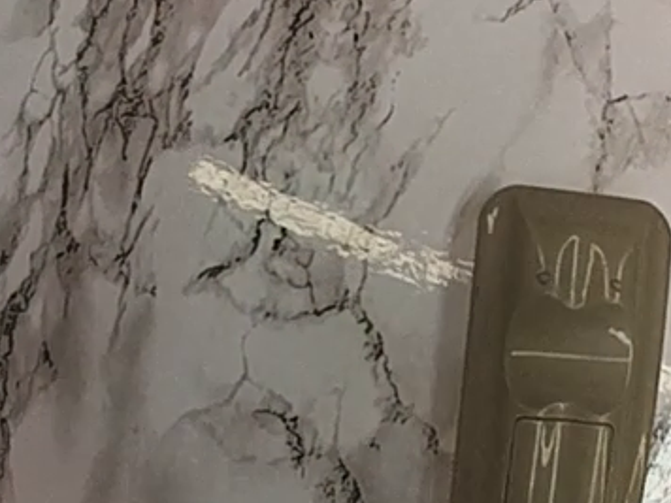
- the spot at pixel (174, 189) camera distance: 7.2 inches.
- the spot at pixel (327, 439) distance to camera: 6.6 inches.
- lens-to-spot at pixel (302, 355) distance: 6.7 inches.
